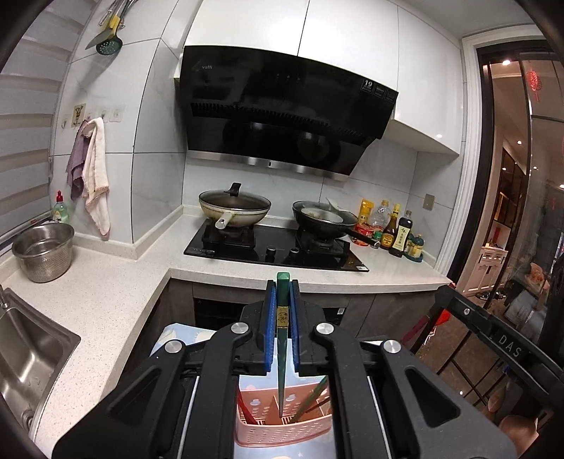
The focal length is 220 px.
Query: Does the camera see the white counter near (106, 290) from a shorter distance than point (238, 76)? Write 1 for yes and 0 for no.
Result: 1
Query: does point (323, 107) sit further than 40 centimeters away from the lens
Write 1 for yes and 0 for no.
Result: 1
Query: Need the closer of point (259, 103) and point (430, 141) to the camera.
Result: Point (259, 103).
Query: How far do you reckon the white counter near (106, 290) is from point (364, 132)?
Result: 110.1 centimeters.
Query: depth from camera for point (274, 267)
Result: 78.2 centimeters.
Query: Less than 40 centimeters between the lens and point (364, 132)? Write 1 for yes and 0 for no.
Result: 0
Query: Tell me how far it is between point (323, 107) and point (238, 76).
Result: 35.5 centimeters.
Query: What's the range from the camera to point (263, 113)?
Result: 79.8 centimeters.
